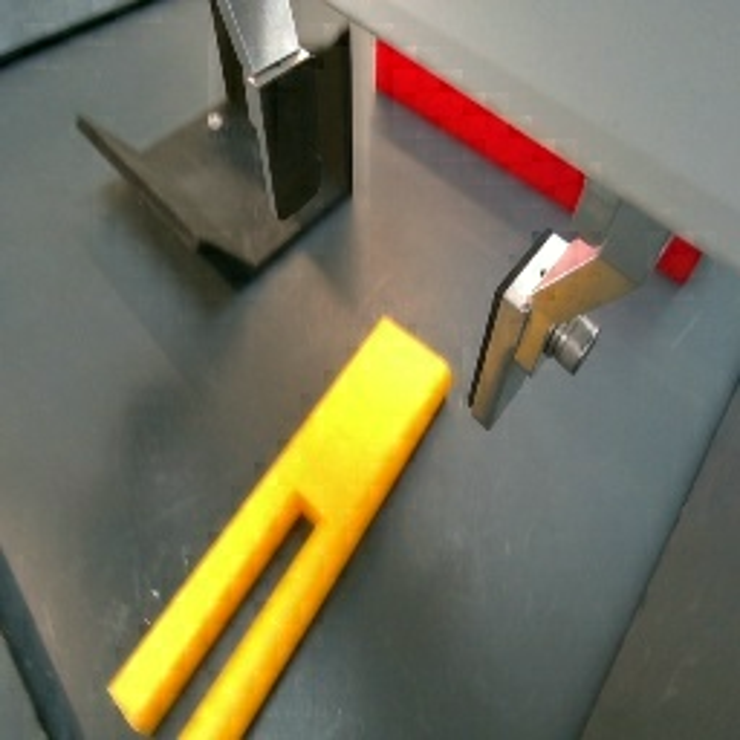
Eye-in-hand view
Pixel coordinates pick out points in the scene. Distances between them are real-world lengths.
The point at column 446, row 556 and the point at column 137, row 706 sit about 11 cm from each other.
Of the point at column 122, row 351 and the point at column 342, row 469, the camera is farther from the point at column 122, row 351.
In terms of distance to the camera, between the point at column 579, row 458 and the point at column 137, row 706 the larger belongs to the point at column 579, row 458.
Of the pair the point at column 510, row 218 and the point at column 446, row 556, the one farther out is the point at column 510, row 218.
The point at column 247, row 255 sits 24 cm from the camera.
